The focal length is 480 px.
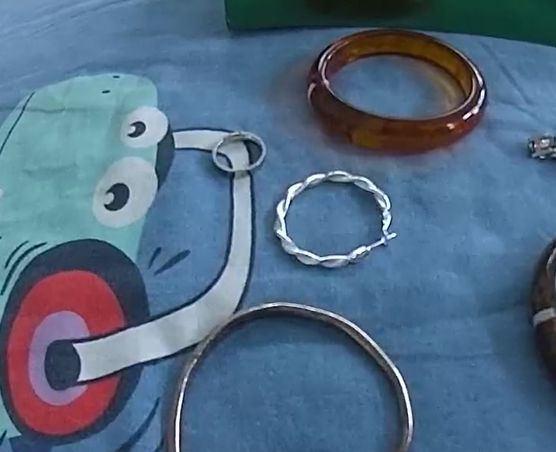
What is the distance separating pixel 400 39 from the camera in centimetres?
21.3

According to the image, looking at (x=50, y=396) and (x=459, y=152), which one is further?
(x=459, y=152)

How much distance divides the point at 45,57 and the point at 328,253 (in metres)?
0.229

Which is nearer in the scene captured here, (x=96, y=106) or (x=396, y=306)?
(x=396, y=306)

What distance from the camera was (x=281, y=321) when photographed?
0.141 m

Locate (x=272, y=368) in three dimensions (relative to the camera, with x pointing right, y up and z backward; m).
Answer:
(-0.002, -0.040, -0.133)

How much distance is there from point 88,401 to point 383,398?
0.296ft

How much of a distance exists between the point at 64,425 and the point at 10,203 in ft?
0.346

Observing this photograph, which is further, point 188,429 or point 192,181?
point 192,181

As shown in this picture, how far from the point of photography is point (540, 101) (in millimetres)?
193

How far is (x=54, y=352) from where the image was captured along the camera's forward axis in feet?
0.470

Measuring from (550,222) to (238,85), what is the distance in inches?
5.69

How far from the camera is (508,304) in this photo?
0.444ft

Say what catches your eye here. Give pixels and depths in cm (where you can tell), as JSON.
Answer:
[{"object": "amber bangle", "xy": [397, 137]}, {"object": "thin silver bangle", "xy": [296, 307]}, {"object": "green tray", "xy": [405, 1], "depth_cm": 22.0}]

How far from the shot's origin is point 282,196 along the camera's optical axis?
0.171m

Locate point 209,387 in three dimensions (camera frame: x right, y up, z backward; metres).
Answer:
(-0.021, -0.045, -0.131)

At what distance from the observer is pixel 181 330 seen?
5.64 inches

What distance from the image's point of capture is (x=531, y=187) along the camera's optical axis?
16.4 cm
